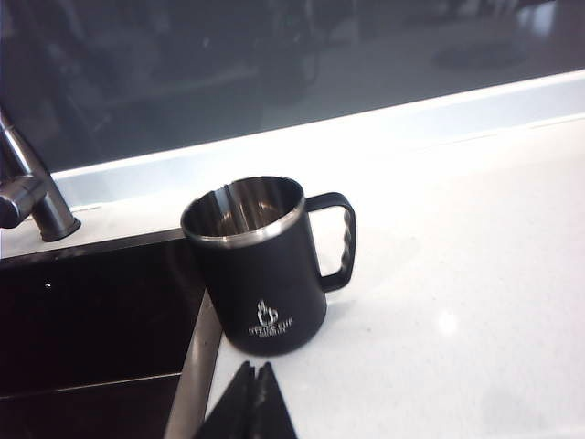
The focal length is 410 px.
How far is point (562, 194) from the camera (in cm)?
40.7
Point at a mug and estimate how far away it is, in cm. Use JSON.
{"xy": [260, 265], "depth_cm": 25.5}
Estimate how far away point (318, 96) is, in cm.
53.3
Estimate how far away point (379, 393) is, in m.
0.261
